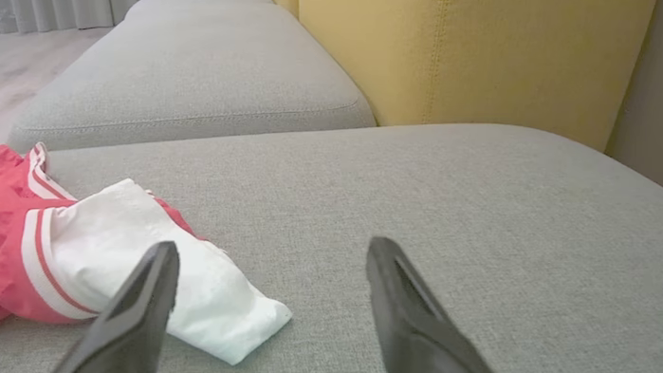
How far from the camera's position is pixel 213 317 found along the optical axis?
8.52 inches

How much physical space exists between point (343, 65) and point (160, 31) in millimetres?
431

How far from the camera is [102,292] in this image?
0.673 feet

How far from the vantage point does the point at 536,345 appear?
0.782 feet

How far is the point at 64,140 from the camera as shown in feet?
2.029

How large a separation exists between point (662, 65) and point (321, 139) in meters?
0.492

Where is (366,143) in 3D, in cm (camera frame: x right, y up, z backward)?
(3.2, 4.0, -45.8)

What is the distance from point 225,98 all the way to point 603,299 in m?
0.545

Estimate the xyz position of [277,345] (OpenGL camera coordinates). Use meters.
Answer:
(-0.026, -0.078, -0.223)

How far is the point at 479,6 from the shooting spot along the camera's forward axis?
0.603m

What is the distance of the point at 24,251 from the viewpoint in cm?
21.1

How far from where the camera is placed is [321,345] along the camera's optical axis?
22.6 cm

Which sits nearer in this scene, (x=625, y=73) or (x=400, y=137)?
(x=400, y=137)

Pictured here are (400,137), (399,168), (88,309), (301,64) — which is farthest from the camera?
(301,64)

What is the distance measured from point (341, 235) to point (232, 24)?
963mm

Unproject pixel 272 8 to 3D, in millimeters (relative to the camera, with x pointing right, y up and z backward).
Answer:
(-187, 558, -1489)

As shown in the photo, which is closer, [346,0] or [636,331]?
[636,331]

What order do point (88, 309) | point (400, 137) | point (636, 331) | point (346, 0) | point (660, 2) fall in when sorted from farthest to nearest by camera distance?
point (346, 0) > point (660, 2) > point (400, 137) > point (636, 331) > point (88, 309)

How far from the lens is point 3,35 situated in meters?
3.265

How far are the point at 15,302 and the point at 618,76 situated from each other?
0.744 metres

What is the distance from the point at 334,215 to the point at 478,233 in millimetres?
94

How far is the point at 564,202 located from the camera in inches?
14.56

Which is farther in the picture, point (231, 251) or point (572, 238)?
point (572, 238)
